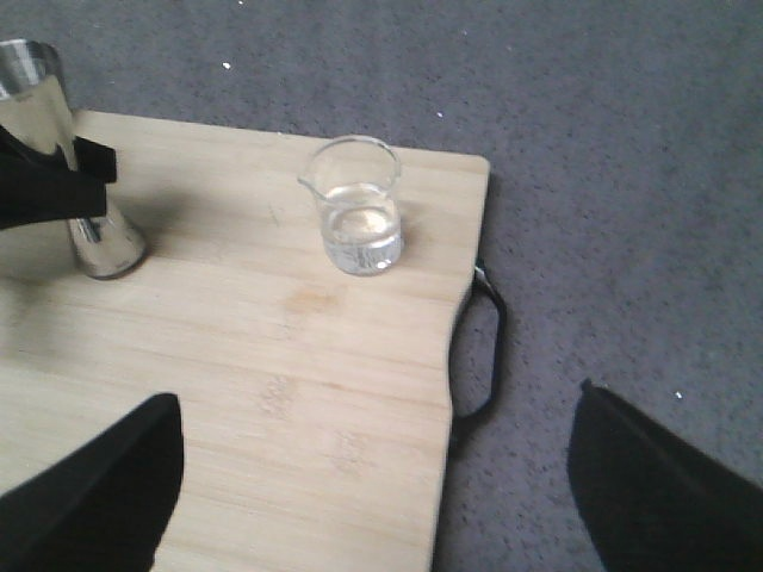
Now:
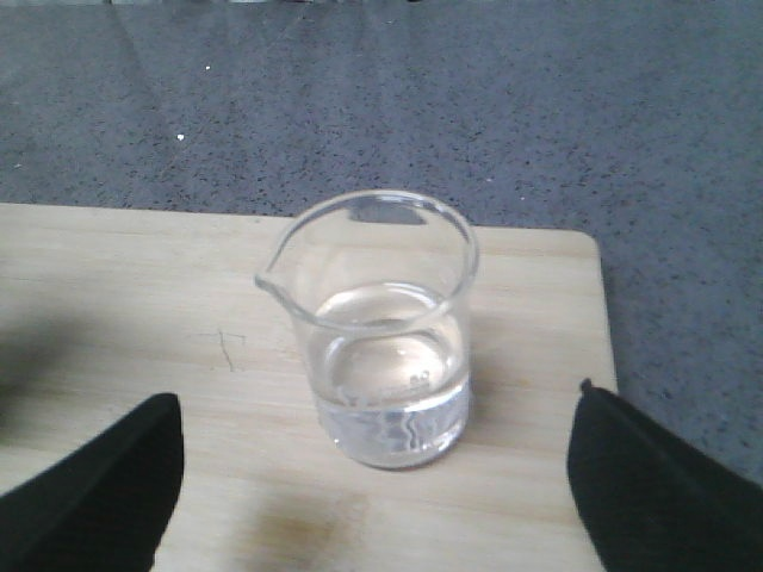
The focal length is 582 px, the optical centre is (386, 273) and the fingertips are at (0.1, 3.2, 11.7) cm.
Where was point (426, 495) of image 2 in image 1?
[375, 286]
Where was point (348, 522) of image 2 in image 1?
[337, 296]
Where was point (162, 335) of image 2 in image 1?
[237, 205]
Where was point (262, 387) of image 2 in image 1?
[295, 235]
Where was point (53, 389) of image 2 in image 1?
[181, 231]
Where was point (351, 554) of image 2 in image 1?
[338, 307]
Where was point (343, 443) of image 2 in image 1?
[336, 262]
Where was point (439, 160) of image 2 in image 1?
[408, 97]
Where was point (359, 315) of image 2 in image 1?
[346, 198]
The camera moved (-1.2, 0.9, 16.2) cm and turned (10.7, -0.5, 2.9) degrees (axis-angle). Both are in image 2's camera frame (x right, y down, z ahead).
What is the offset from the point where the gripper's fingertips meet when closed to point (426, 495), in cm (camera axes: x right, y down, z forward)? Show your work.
Same point in image 1: (375, 286)
Lens distortion: small
Without the rotation = (375, 286) rotated by (-10.7, 0.5, -2.9) degrees = (383, 397)
Disparity in y = 397 - 495 = -98 px
Pixels from centre = 397 - 273 = 124 px
Depth = (focal length * move down - pixels from centre * move ahead) / disparity = (582 * 0.9 - 124 * 16.2) / (-98) = (523.8 - 2008.8) / (-98) = -1485 / (-98) = 15.2 cm
Right of the camera = (x - centre x) * depth / focal length = (426 - 386) * 15.2 / 582 = 1.0 cm
Down from the camera = (y - centre y) * depth / focal length = (495 - 273) * 15.2 / 582 = 5.8 cm
Offset = (right, down, depth) - fingertips = (1.0, 5.8, 15.2) - (0.1, 3.2, 11.7) = (0.9, 2.6, 3.5) cm
Between the fingers? no
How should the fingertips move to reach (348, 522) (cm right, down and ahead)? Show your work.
Same point in image 1: (337, 296)
Lens distortion: small
Without the rotation = (337, 296) rotated by (-10.7, 0.5, -2.9) degrees = (345, 409)
Disparity in y = 409 - 522 = -113 px
Pixels from centre = 409 - 273 = 136 px
Depth = (focal length * move down - pixels from centre * move ahead) / disparity = (582 * 0.9 - 136 * 16.2) / (-113) = (523.8 - 2203.2) / (-113) = -1679.4 / (-113) = 14.9 cm
Right of the camera = (x - centre x) * depth / focal length = (348 - 386) * 14.9 / 582 = -1.0 cm
Down from the camera = (y - centre y) * depth / focal length = (522 - 273) * 14.9 / 582 = 6.4 cm
Offset = (right, down, depth) - fingertips = (-1.0, 6.4, 14.9) - (0.1, 3.2, 11.7) = (-1.1, 3.2, 3.2) cm
Between the fingers? no
